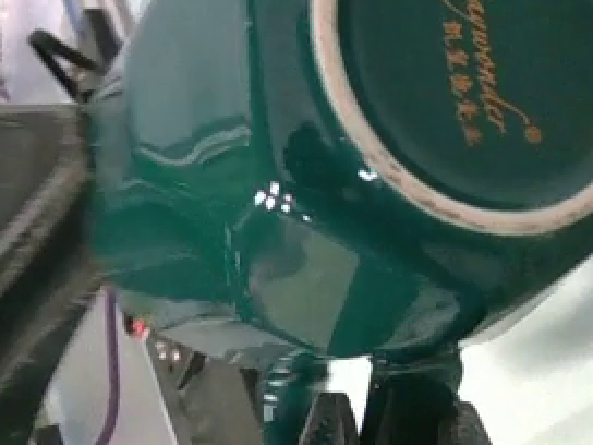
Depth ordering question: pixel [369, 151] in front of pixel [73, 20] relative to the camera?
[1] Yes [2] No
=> 1
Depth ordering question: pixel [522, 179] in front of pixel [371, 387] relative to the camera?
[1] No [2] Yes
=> 2
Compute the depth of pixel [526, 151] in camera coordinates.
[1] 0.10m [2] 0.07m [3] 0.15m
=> 1
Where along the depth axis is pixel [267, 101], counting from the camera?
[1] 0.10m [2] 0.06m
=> 1
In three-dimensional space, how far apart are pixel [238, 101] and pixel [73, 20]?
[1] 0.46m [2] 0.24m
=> 1
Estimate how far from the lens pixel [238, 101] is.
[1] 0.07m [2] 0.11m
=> 2
